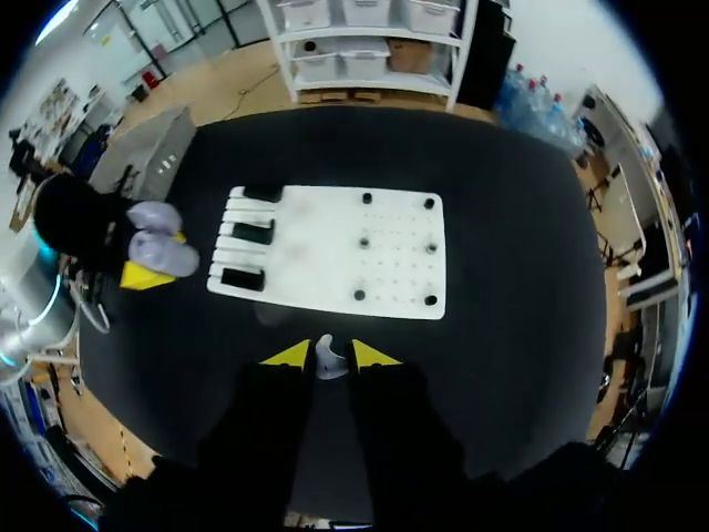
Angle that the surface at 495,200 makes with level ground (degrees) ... 0
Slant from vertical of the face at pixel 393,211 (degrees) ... 90
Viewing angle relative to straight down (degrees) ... 14
